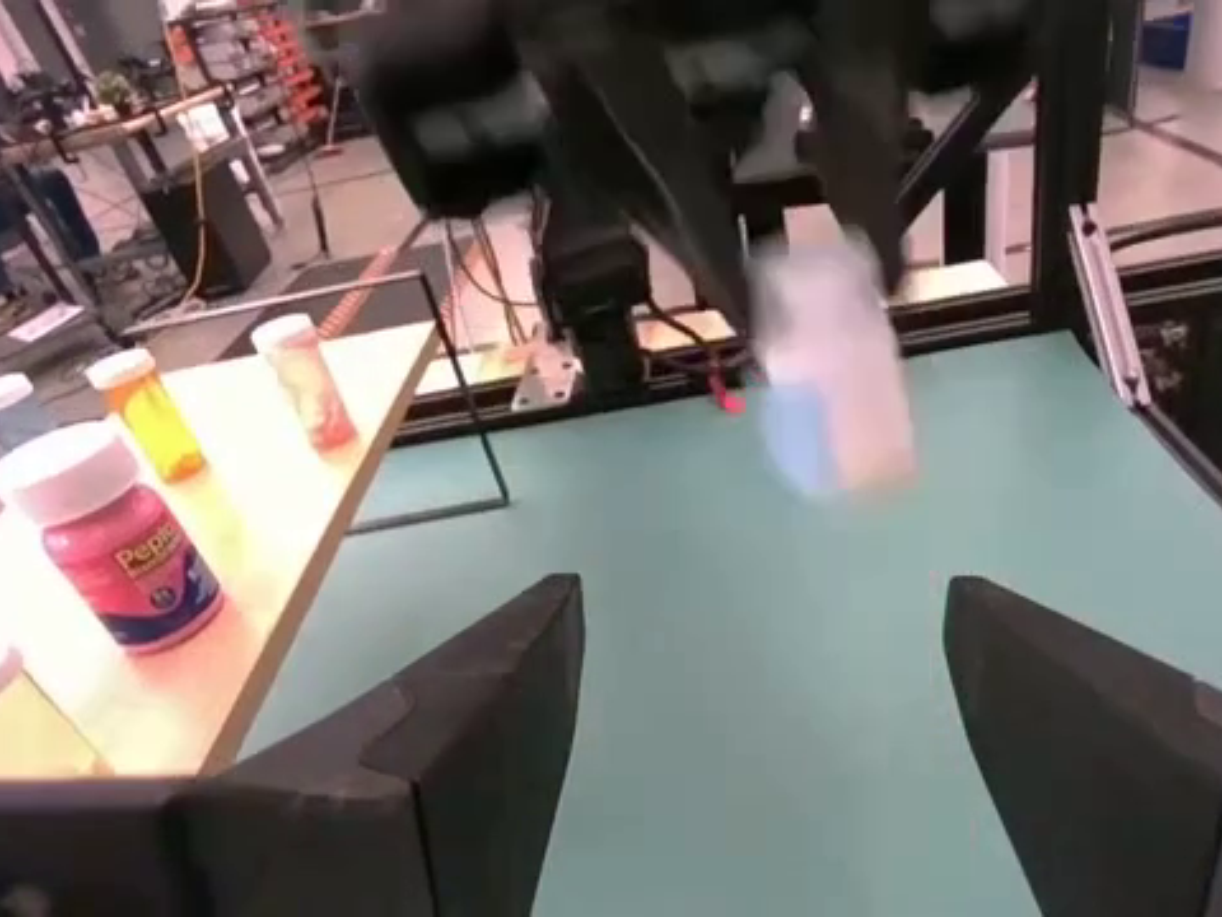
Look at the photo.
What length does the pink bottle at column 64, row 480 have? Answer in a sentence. The length of the pink bottle at column 64, row 480 is about 8.3cm.
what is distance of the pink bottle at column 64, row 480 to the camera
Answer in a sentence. The camera is separated from the pink bottle at column 64, row 480 by 26.1cm.
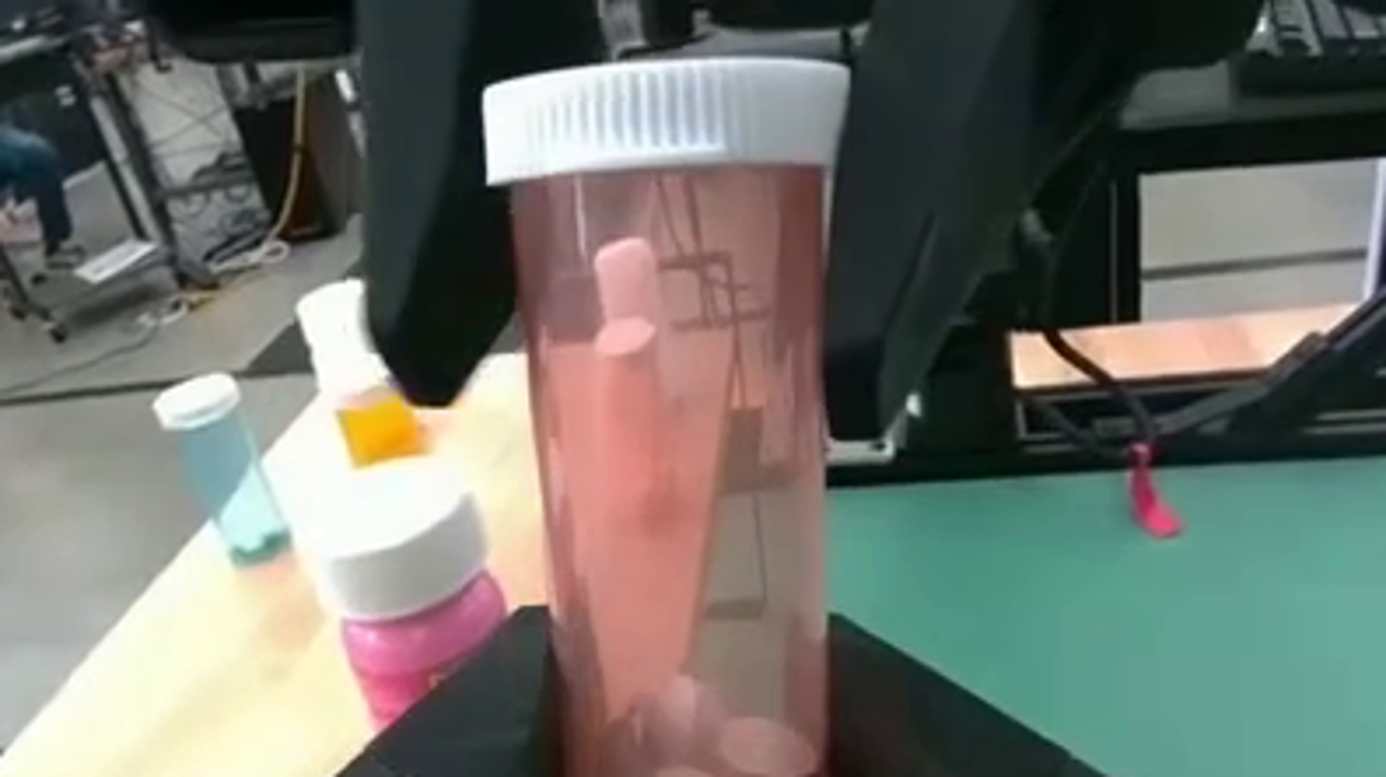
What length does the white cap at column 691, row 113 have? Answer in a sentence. The length of the white cap at column 691, row 113 is about 2.7cm.
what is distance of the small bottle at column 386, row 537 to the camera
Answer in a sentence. The camera is separated from the small bottle at column 386, row 537 by 23.1cm.
